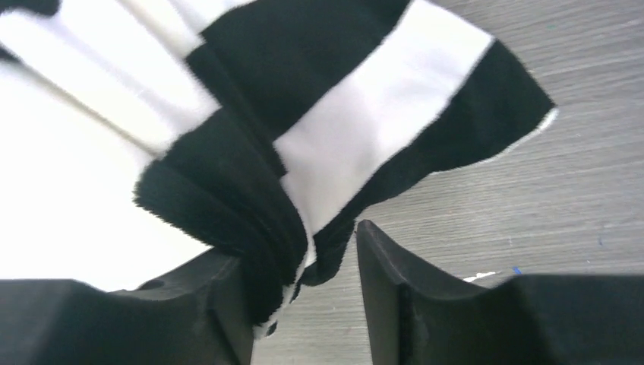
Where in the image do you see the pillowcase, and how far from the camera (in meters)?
(342, 114), 0.159 meters

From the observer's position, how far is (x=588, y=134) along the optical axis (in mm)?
207

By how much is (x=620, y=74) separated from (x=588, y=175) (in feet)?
0.206

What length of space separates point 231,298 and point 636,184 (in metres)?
0.258

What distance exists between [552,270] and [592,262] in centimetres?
2.5

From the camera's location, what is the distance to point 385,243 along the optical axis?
0.110 m

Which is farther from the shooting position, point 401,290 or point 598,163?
point 598,163

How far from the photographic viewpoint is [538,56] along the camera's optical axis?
0.203 m

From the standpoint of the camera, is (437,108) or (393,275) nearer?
(393,275)

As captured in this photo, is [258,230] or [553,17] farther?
[553,17]

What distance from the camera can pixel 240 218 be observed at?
12.2 centimetres

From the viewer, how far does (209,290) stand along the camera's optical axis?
71 millimetres

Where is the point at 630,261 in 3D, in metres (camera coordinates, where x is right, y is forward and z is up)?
(0.209, 0.218, -0.050)

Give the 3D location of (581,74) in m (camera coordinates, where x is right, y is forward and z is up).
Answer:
(0.163, 0.200, 0.069)

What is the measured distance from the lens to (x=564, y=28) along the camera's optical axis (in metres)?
0.197

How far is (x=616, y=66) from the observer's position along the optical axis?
0.643 feet

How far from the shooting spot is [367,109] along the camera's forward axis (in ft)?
0.521

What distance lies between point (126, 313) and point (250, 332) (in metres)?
0.074
